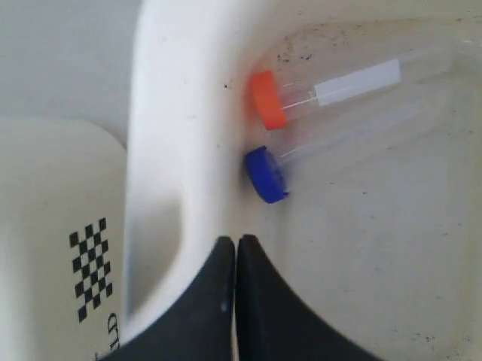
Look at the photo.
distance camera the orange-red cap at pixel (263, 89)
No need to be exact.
20 cm
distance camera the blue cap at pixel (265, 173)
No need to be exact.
21 cm
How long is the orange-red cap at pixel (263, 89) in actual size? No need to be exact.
3 cm
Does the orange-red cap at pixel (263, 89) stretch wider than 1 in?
No
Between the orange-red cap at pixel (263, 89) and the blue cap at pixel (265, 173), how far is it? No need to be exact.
5 cm
